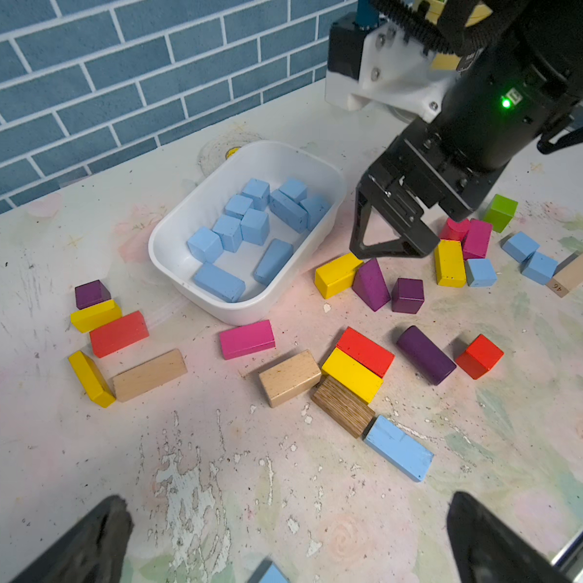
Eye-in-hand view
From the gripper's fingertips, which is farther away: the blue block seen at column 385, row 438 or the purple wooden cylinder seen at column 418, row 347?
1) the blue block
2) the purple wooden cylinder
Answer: 2
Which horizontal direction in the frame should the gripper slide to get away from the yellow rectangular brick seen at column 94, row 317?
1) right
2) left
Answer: 1
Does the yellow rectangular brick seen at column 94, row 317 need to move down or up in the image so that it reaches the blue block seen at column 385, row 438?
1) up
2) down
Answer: 2
